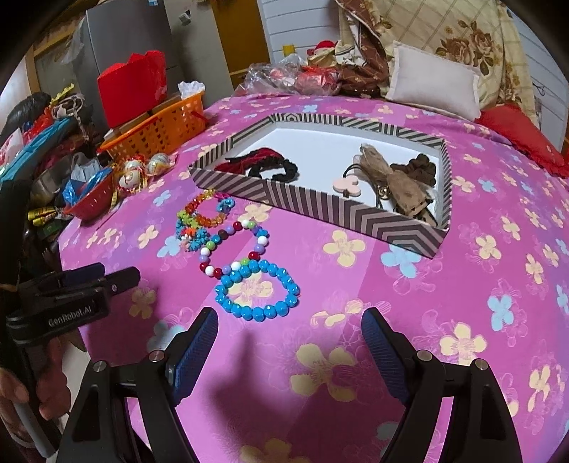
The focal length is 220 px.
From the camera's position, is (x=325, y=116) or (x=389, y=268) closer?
(x=389, y=268)

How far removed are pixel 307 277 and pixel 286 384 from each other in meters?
0.087

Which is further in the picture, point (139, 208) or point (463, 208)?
point (139, 208)

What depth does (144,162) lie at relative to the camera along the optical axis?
38.9 centimetres

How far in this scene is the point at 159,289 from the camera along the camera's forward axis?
0.648ft

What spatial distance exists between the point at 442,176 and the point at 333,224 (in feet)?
0.553

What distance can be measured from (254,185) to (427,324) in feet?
0.696

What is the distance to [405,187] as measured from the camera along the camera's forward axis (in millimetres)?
185

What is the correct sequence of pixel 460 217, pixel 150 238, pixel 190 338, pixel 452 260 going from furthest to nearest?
pixel 150 238 → pixel 460 217 → pixel 452 260 → pixel 190 338

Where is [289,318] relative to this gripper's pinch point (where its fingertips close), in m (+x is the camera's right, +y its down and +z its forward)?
(0.001, 0.013, 0.031)

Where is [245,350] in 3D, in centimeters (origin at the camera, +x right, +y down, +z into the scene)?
(-3.0, 7.2, 14.9)

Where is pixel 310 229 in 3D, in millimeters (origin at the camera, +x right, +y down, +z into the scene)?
(24, -23, 215)

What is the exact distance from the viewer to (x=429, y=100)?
0.550 metres

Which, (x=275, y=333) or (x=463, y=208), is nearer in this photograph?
(x=275, y=333)

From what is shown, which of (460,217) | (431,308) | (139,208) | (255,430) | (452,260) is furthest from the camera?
(139,208)

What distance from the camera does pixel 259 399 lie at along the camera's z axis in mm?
124

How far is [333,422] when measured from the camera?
0.351 feet

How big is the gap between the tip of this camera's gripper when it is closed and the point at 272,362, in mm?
43

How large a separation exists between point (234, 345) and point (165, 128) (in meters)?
0.540

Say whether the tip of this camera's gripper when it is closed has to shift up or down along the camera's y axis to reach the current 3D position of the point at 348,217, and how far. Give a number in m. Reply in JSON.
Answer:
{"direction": "up", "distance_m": 0.068}

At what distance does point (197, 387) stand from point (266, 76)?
1023 mm

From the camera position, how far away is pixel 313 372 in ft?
0.432

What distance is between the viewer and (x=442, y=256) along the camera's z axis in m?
0.168

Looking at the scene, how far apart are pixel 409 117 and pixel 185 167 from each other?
20.48 inches

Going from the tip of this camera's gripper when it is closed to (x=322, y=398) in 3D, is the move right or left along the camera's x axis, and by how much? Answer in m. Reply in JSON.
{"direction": "right", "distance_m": 0.022}

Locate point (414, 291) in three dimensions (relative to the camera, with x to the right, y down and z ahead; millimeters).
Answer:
(104, 31, 154)

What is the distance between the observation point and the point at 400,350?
0.073m
